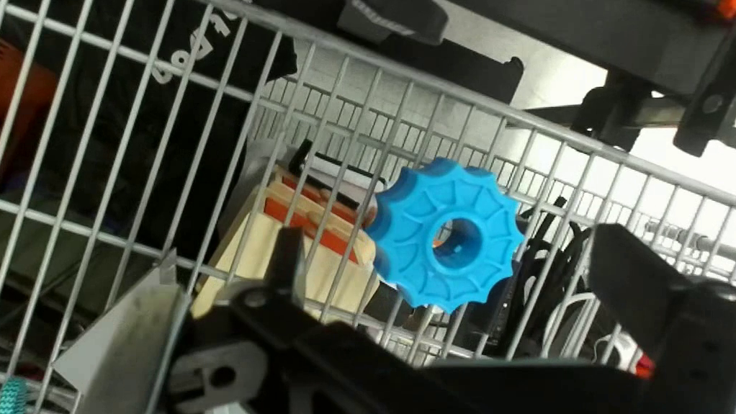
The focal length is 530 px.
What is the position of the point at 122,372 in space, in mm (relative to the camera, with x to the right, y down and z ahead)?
(-41, 27, 88)

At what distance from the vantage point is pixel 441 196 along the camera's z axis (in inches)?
10.79

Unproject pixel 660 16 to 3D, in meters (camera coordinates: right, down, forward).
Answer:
(0.151, -0.098, 0.273)

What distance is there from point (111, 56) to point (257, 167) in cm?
40.0

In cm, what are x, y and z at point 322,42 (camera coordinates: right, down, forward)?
(-2.5, -8.9, 28.0)

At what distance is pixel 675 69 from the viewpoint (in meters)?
0.278

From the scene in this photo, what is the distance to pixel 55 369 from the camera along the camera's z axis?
0.270 meters

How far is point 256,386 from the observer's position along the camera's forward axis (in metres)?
0.116

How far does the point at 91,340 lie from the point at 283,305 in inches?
8.19

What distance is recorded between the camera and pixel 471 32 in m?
0.959

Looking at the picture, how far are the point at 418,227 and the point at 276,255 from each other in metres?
0.150

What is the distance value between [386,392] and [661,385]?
0.135 ft

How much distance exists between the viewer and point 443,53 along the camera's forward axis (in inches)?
34.75

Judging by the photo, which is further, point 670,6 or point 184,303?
point 670,6

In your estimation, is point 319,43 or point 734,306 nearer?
point 734,306

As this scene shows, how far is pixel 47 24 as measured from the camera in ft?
0.905

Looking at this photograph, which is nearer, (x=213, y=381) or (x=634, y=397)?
(x=634, y=397)

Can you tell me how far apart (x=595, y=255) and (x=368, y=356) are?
0.330ft

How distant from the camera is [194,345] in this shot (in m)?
0.110

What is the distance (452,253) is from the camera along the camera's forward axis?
0.970 ft

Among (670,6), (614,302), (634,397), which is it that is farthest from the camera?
(670,6)

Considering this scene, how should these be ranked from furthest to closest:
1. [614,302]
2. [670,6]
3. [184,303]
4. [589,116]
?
[589,116] → [670,6] → [614,302] → [184,303]
